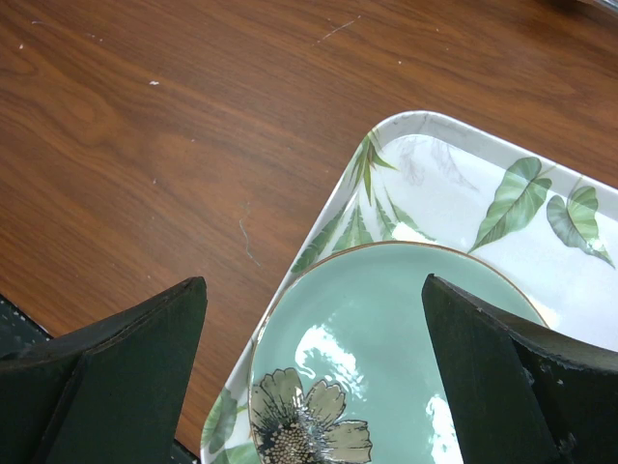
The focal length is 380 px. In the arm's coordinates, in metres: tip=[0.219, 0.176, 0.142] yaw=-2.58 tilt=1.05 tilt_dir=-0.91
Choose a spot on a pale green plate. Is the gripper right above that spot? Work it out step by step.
Pale green plate: at (346, 391)
Going straight down, the gripper lands at: (344, 290)
Gap right in the picture ≈ -0.001 m
Gap up in the picture ≈ -0.067 m
Picture right, in the arm's axes = (cos(yaw), sin(yaw)) = (cos(-2.58), sin(-2.58)) = (-0.846, -0.533)
Picture up, in the arm's axes = (-sin(yaw), cos(yaw)) = (0.533, -0.846)
Move = gap right × picture right + gap up × picture up = -0.001 × (-0.846, -0.533) + (-0.067) × (0.533, -0.846) = (-0.035, 0.057) m
New position = tip + move = (0.219, 0.176) + (-0.035, 0.057) = (0.184, 0.233) m
Length of the move = √((-0.035)² + 0.057²) = 0.067 m
Lined up (within 0.02 m)? 0.067 ≥ 0.02, so no
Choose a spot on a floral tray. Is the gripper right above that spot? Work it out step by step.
Floral tray: at (426, 178)
Going straight down, the gripper lands at: (344, 290)
Gap right in the picture ≈ 0.059 m
Gap up in the picture ≈ 0.080 m
Picture right, in the arm's axes = (cos(yaw), sin(yaw)) = (cos(-2.58), sin(-2.58)) = (-0.846, -0.533)
Picture up, in the arm's axes = (-sin(yaw), cos(yaw)) = (0.533, -0.846)
Move = gap right × picture right + gap up × picture up = 0.059 × (-0.846, -0.533) + 0.080 × (0.533, -0.846) = (-0.007, -0.099) m
New position = tip + move = (0.219, 0.176) + (-0.007, -0.099) = (0.212, 0.077) m
Length of the move = √((-0.007)² + (-0.099)²) = 0.099 m
Lined up (within 0.02 m)? 0.099 ≥ 0.02, so no
